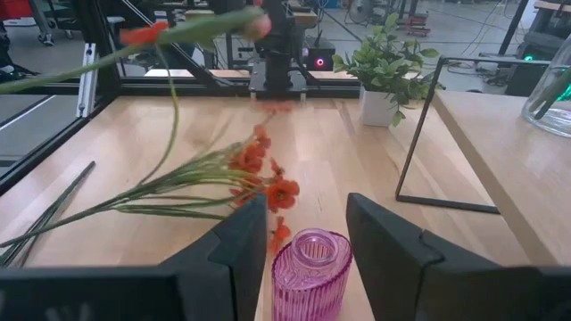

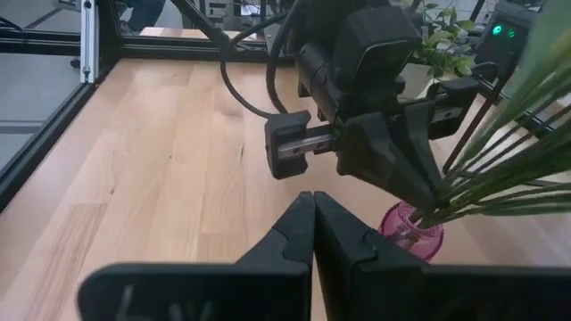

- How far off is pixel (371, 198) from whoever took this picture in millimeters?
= 335
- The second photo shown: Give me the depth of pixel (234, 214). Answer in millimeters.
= 299
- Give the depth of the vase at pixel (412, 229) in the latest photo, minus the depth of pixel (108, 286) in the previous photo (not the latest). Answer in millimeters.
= 176
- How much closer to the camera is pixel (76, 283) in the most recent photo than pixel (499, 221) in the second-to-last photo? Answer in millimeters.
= 109
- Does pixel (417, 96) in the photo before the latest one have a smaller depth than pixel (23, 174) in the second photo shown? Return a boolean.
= False
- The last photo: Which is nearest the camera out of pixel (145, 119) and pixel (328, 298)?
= pixel (328, 298)
